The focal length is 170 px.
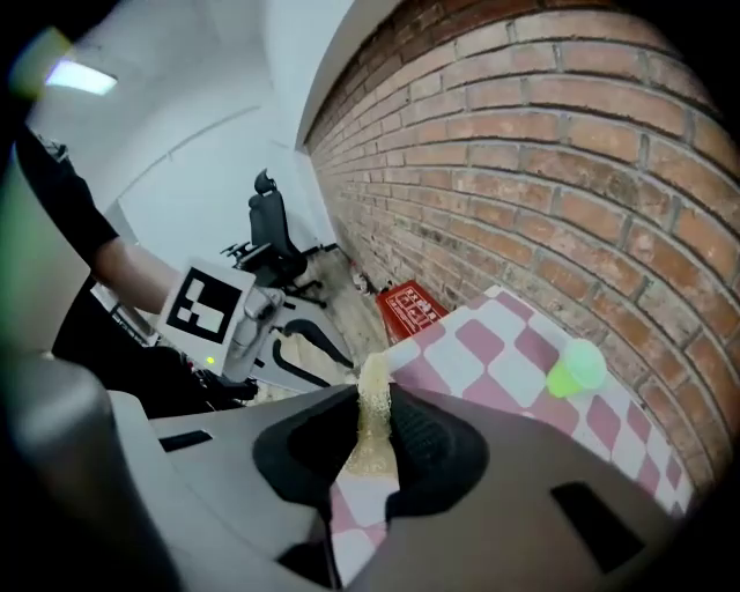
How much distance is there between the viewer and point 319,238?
2453 mm

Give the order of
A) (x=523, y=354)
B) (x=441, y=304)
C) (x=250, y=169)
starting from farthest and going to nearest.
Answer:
(x=250, y=169)
(x=441, y=304)
(x=523, y=354)

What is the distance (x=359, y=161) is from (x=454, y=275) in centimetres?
73.3

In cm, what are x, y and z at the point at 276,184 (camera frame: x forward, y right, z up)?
(183.0, -122.8, 149.0)

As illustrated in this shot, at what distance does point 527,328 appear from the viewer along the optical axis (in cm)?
27.1

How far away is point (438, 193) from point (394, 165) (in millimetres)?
232

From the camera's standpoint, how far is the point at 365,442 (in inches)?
3.66

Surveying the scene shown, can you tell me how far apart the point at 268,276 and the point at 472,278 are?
5.064ft

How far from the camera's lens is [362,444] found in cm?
9.3

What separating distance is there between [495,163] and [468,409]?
0.406 metres

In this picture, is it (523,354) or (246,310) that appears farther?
(523,354)

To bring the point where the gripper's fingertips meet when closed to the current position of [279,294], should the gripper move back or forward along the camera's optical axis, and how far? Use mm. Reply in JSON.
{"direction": "forward", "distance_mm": 69}

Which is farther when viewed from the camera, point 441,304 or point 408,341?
point 441,304

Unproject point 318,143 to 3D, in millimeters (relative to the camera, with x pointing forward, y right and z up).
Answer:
(1168, -467, 1349)

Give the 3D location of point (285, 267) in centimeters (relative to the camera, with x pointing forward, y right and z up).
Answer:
(144.3, -78.1, 29.3)

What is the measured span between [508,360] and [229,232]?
2957mm

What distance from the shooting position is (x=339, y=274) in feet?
6.701

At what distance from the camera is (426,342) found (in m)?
0.309

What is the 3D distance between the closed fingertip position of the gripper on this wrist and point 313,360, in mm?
1366

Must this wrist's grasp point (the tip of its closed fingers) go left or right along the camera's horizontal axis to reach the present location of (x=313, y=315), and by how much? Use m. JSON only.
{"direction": "left", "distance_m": 0.063}

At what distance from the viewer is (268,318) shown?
0.168m

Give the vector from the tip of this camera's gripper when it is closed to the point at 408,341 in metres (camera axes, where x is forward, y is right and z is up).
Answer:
(0.213, 0.074, -0.024)

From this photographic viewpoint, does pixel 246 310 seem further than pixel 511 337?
No

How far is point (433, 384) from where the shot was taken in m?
0.252

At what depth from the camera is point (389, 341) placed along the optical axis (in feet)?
3.219

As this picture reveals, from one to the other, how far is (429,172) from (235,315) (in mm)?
537

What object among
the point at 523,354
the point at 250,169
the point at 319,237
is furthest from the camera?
the point at 319,237
